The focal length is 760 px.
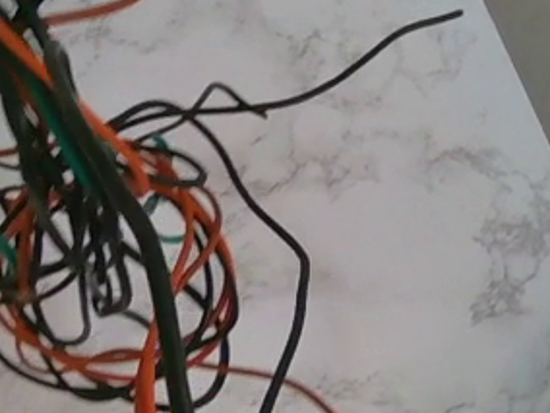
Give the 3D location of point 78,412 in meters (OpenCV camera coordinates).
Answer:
(-0.075, 0.078, 0.279)

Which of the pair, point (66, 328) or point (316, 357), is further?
point (316, 357)

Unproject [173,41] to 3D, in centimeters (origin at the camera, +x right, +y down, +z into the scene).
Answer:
(-5.0, -8.0, 36.6)

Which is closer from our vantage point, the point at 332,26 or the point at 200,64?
the point at 200,64

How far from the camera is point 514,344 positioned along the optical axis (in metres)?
0.484

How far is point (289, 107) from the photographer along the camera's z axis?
1.339 ft

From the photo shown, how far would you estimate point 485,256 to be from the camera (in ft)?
1.608

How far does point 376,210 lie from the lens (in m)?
0.433

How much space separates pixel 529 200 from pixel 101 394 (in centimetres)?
36.5

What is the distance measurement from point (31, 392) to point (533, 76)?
51.8 cm

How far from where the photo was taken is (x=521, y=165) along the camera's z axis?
55.3 centimetres

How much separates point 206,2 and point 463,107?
0.703ft

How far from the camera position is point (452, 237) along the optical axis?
0.472m

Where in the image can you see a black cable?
(163,313)

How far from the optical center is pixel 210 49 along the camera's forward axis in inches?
15.01

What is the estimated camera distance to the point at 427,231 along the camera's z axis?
457mm

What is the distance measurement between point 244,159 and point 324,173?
0.055m

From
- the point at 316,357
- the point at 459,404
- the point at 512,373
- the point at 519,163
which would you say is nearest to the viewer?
the point at 316,357
